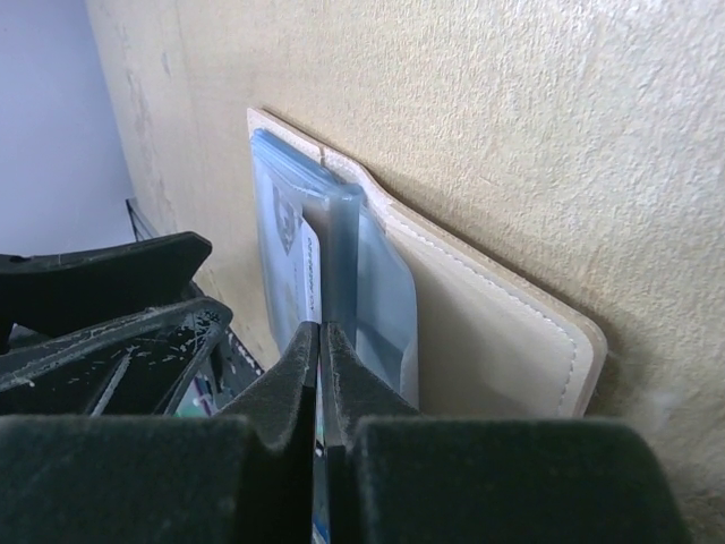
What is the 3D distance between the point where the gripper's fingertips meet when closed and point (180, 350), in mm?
54

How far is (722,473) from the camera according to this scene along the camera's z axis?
0.080m

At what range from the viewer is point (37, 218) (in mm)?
621

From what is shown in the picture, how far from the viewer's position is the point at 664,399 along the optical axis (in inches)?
3.32

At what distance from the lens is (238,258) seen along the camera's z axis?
11.19 inches

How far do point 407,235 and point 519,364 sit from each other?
41mm

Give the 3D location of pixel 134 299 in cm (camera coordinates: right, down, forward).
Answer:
(-10.4, 1.3, 21.6)

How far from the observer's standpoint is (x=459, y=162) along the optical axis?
0.359 ft

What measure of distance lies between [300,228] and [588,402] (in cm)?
9.5

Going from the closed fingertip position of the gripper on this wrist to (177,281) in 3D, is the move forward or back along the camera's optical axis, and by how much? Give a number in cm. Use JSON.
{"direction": "forward", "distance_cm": 7.2}

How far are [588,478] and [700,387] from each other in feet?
0.196

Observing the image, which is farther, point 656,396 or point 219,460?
point 656,396

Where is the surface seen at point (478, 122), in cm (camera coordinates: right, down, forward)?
(2.3, -3.0, 10.2)

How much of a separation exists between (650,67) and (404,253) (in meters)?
0.069

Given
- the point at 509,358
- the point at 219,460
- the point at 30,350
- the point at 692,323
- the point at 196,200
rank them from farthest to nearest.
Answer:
1. the point at 196,200
2. the point at 30,350
3. the point at 509,358
4. the point at 692,323
5. the point at 219,460

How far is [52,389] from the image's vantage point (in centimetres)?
14.9

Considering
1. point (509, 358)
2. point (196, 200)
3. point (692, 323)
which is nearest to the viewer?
point (692, 323)

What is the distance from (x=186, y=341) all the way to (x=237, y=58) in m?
0.117

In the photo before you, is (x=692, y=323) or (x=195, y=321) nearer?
(x=692, y=323)

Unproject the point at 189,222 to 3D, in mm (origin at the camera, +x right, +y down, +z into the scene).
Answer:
(-133, -38, 370)

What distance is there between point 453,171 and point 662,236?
4.6 centimetres

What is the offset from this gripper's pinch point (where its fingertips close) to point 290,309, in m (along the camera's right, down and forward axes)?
(-0.014, -0.003, 0.036)

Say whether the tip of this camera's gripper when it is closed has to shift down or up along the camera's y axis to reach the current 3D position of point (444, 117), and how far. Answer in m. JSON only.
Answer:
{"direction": "up", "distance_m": 0.051}

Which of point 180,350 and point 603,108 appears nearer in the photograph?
point 603,108

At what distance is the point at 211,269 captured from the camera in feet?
1.154

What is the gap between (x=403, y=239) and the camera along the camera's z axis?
0.127 meters

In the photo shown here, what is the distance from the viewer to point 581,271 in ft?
0.298
